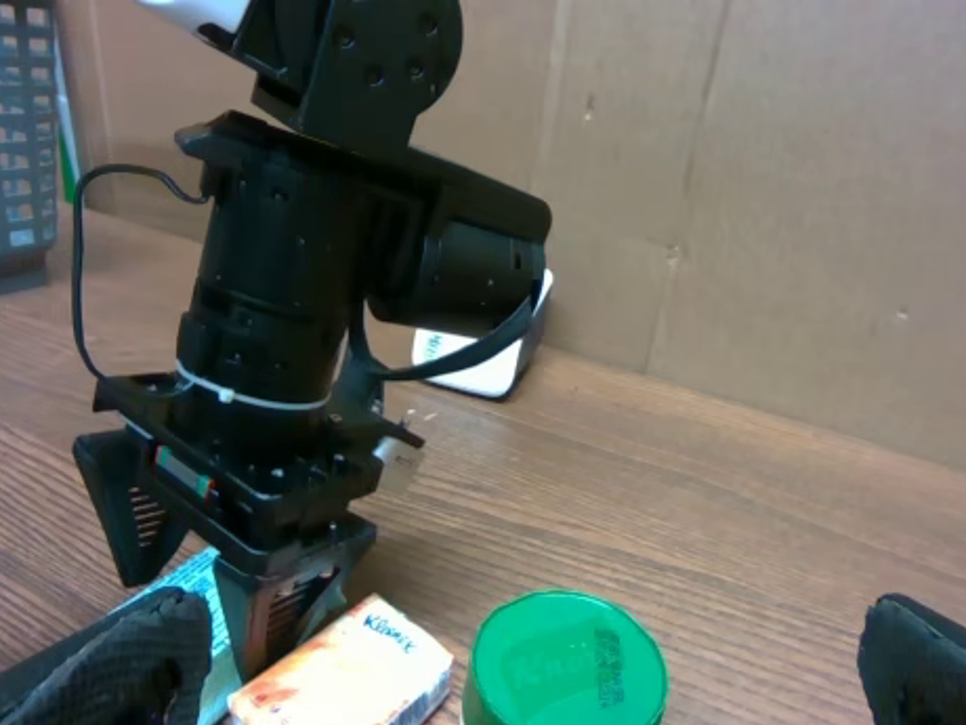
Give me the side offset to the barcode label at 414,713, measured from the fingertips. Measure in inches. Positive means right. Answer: -2.0
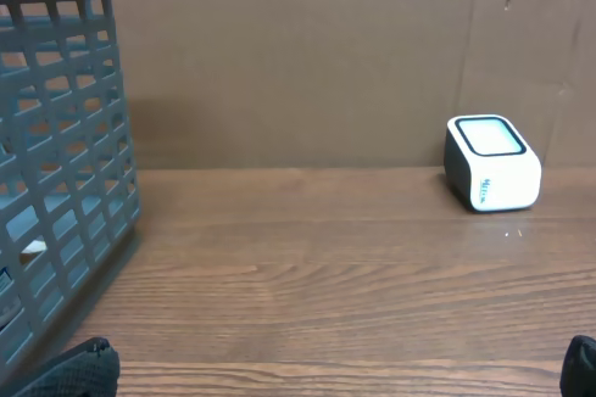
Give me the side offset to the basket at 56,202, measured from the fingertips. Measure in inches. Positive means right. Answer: -7.9
